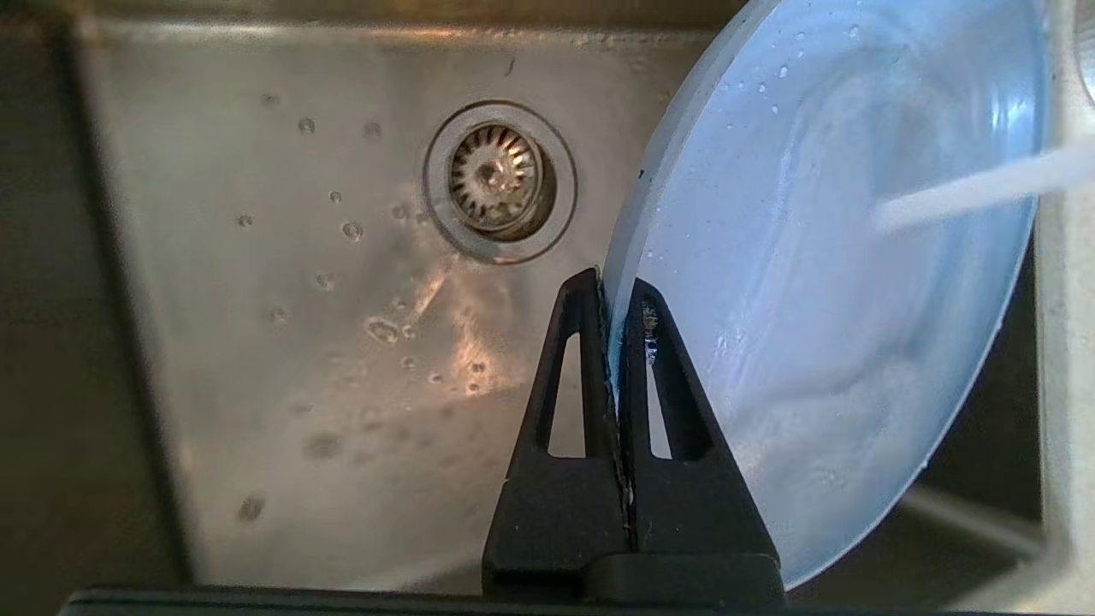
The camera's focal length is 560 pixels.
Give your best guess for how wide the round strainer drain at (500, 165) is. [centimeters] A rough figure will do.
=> 11 centimeters
